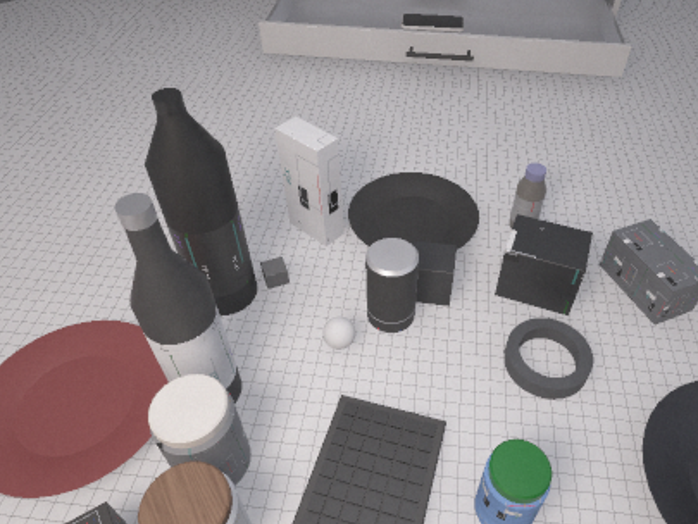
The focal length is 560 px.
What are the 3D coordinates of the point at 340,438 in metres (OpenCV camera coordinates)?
(-0.008, 0.200, 0.639)

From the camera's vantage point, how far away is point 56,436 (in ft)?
2.216

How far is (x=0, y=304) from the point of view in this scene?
0.825 m

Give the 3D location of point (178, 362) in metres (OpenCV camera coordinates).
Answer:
(-0.175, 0.105, 0.600)

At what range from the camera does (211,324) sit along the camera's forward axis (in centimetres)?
59.2

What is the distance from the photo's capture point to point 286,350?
0.747 m

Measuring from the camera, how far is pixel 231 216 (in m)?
0.695

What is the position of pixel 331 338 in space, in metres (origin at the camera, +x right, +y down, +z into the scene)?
(-0.020, 0.098, 0.717)

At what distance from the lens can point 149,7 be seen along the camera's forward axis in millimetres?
1517

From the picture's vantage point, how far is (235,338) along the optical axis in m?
0.764

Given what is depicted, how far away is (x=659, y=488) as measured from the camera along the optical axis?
57.7 centimetres

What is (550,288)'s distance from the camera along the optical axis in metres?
0.741

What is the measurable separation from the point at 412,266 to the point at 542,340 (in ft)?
0.708
